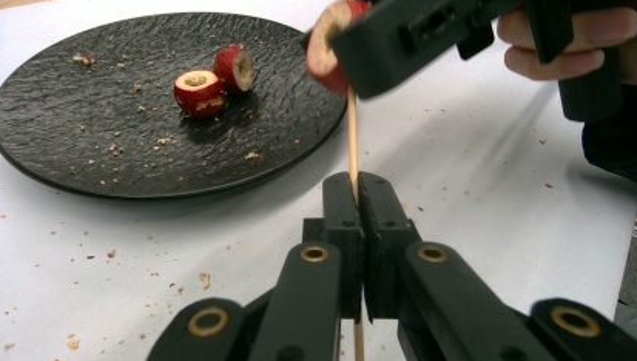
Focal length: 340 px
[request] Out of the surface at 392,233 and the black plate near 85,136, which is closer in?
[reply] surface at 392,233
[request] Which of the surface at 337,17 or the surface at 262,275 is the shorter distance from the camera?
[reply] surface at 337,17
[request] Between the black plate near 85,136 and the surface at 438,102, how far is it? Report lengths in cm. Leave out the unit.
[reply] 23.8
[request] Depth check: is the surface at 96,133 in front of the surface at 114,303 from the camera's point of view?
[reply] no
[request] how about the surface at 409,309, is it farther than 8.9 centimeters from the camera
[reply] no
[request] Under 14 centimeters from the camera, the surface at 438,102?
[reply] no
